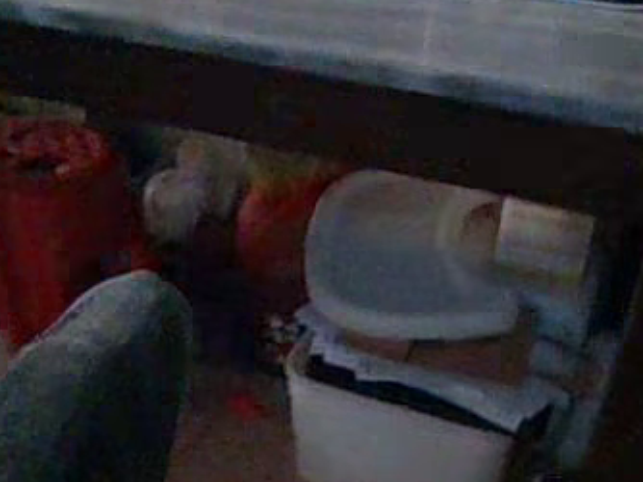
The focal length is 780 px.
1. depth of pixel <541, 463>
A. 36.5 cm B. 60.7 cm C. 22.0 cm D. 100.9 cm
D.
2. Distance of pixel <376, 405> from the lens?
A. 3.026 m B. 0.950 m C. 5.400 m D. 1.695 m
B.
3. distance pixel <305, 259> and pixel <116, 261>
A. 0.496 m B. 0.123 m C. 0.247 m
C.
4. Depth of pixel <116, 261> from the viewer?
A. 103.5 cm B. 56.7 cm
A.
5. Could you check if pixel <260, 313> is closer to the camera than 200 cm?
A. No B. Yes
B.
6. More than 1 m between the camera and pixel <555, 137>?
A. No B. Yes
A.
